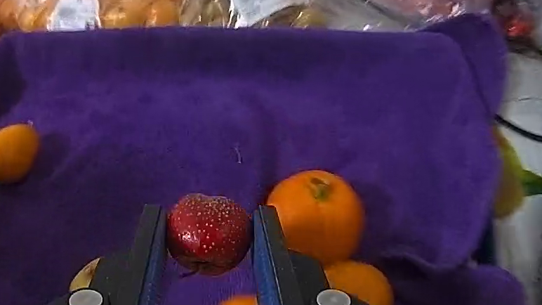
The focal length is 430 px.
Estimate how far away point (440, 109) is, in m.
0.207
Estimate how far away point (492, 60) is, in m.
0.208
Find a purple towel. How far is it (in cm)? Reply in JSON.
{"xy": [201, 108], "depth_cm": 26.3}
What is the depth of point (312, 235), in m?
0.157
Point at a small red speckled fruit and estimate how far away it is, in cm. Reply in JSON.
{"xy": [208, 232], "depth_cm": 10.9}
